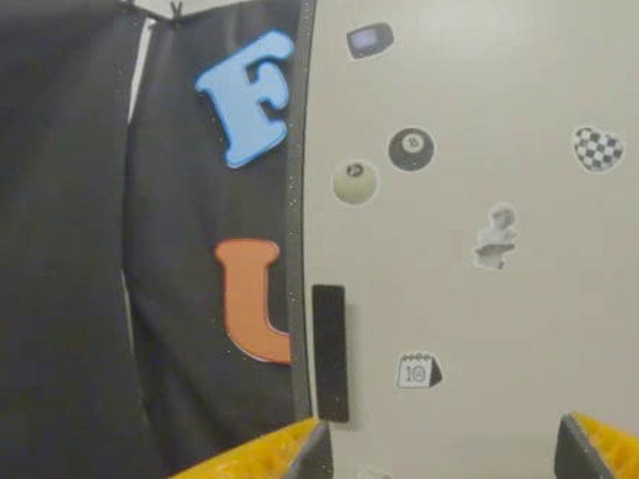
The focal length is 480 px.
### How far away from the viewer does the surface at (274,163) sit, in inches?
around 41.8 in

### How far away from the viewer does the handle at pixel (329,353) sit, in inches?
around 16.3 in

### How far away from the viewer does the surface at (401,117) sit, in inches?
around 16.2 in

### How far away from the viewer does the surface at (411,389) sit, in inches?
around 16.0 in

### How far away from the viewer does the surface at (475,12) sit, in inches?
around 15.3 in

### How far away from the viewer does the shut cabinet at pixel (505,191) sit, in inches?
around 14.8 in

